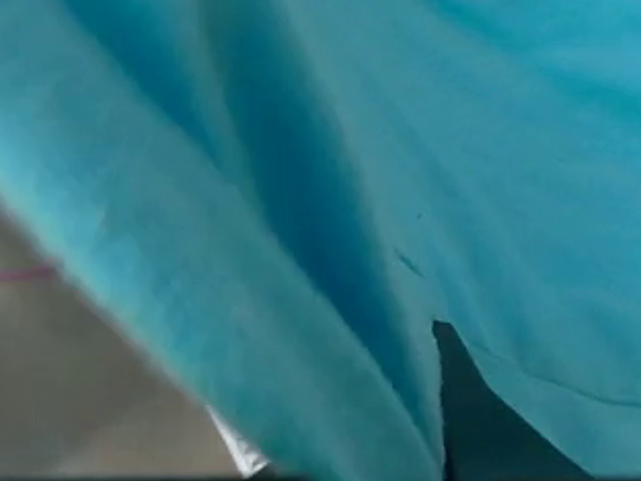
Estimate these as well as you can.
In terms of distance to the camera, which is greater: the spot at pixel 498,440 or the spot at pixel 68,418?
The spot at pixel 68,418
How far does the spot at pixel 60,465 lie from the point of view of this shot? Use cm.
About 60.9 cm
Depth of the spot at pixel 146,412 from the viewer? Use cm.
About 59.2 cm
